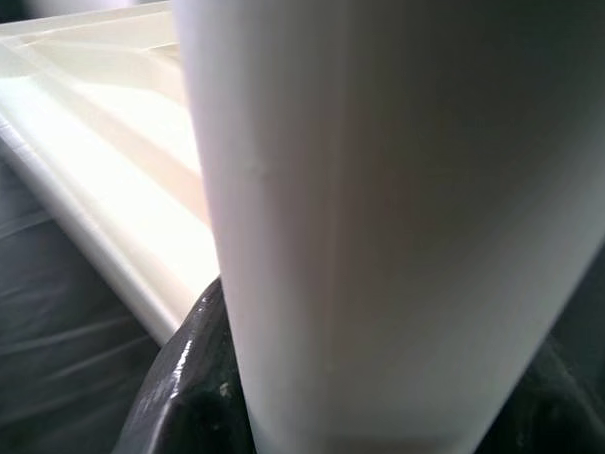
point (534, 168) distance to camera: 44 mm
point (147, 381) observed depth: 61 mm
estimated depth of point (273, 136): 48 mm
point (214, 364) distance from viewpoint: 60 mm
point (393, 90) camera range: 40 mm
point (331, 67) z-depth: 40 mm
